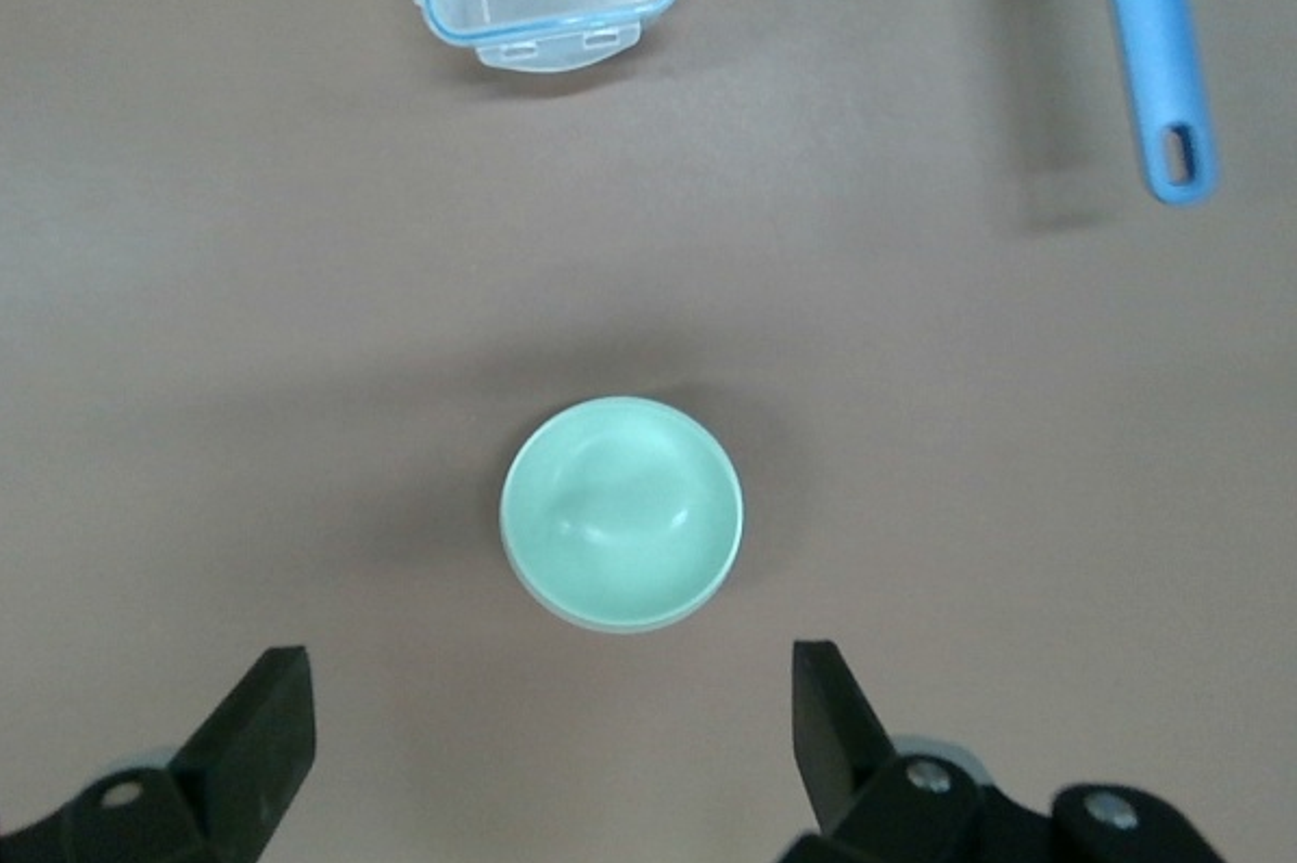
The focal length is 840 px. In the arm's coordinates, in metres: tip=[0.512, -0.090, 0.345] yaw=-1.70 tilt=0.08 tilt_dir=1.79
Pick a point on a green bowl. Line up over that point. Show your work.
Green bowl: at (619, 493)
Where the gripper would land: (631, 369)
Offset right in the picture: about -0.007 m
Offset up in the picture: about -0.075 m
Picture right, in the arm's axes = (cos(yaw), sin(yaw)) = (cos(-1.70), sin(-1.70)) = (-0.129, -0.992)
Picture up, in the arm's axes = (-sin(yaw), cos(yaw)) = (0.992, -0.129)
Move = offset right * picture right + offset up * picture up = -0.007 * (-0.129, -0.992) + (-0.075) * (0.992, -0.129) = (-0.073, 0.017) m
New position = tip + move = (0.512, -0.090) + (-0.073, 0.017) = (0.439, -0.073) m
Distance to move = sqrt((-0.073)^2 + 0.017^2) = 0.075 m
Lined up before moving (within 0.02 m)? 0.075 >= 0.02, so no
